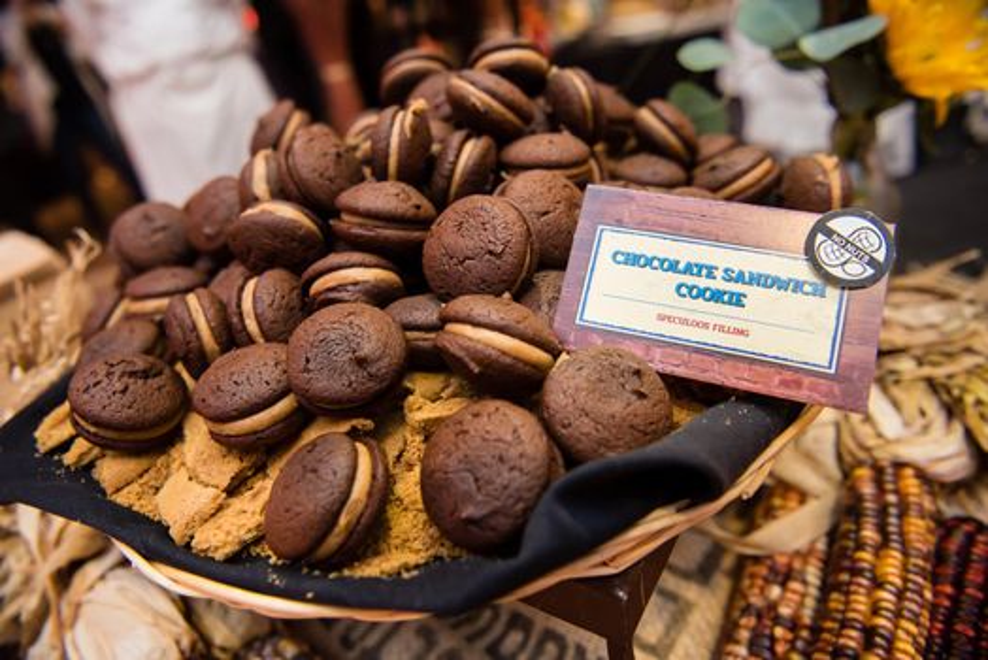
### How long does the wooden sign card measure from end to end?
124 mm

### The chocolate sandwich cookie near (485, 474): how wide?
43 mm

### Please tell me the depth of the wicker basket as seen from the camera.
280 mm

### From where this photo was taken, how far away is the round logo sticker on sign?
311 mm

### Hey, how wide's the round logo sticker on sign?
34 mm

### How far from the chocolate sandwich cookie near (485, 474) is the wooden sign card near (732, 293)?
122 mm

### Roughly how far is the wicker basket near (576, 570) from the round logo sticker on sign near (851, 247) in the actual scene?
159 mm

